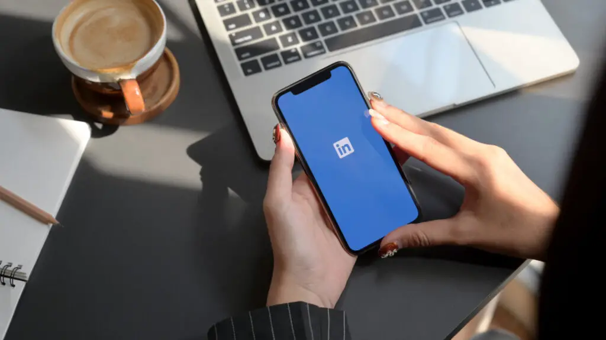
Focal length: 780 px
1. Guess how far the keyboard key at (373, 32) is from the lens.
29.2 inches
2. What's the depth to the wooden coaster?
28.0 inches
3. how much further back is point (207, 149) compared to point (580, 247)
9.8 inches
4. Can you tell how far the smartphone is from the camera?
26.5 inches
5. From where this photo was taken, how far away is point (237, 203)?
27.0 inches
